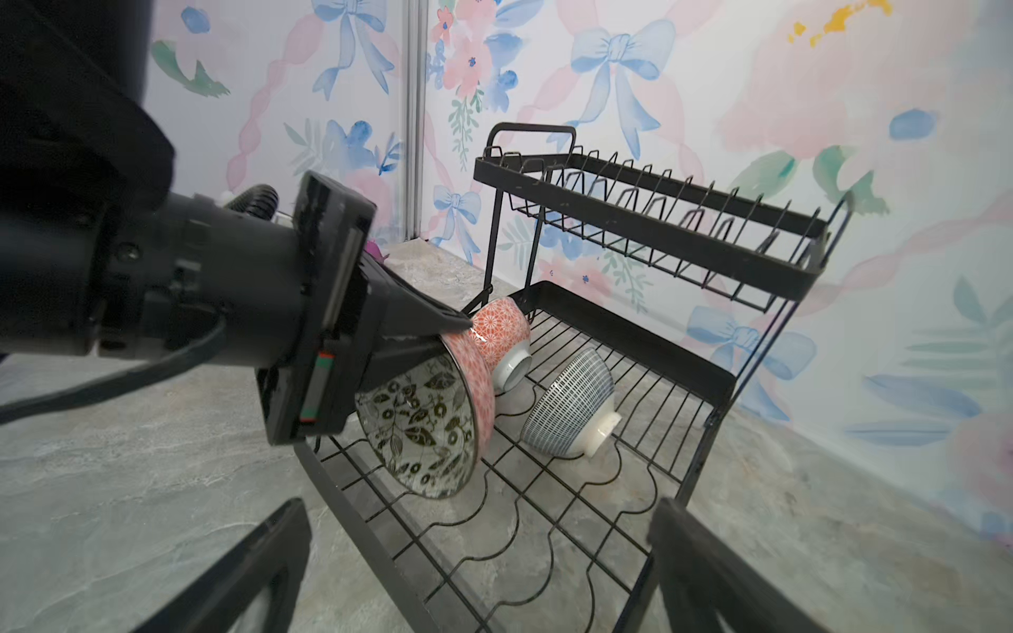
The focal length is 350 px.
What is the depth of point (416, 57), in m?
0.70
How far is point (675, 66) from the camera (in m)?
0.46
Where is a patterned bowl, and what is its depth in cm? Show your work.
Position in the image: (571, 423)
Edge pixels: (545, 453), (610, 372)
Apparent size = sqrt((610 - 545)**2 + (453 - 372)**2) = 104 px
Real size ~ 9.3 cm
Depth = focal length * real size / apparent size = 350 * 9.3 / 104 = 31.3 cm
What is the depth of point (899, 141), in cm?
36.1
